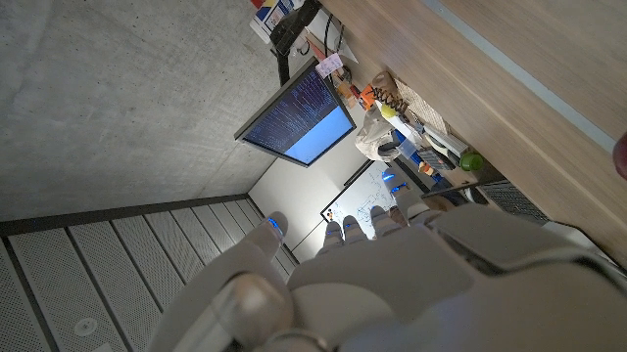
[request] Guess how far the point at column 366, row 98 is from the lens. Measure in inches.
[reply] 40.0 in
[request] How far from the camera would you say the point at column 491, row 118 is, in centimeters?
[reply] 35.4 cm
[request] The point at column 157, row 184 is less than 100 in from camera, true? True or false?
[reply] True
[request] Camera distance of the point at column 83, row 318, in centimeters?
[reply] 99.2 cm
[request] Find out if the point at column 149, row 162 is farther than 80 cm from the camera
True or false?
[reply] True
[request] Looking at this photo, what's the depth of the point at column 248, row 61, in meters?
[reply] 1.331 m
